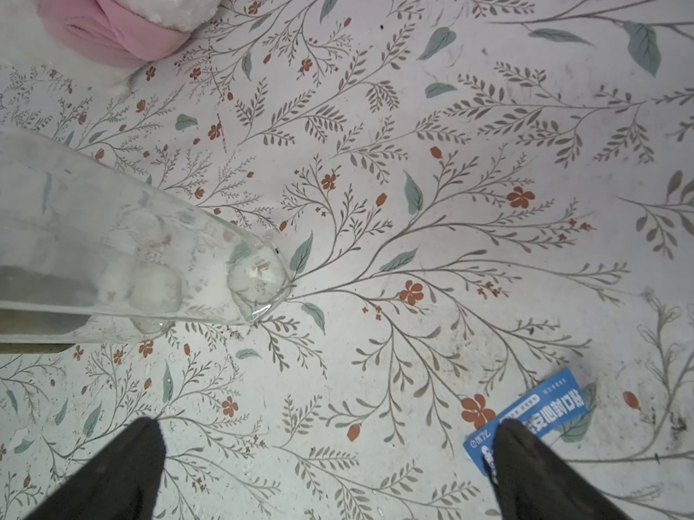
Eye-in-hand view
The horizontal offset in the image from the tool tip to the blue label at 540,412 is 12.0 cm right.
The forward offset of the blue label at 540,412 from the gripper's fingertips along the tool axis is 8.3 cm.
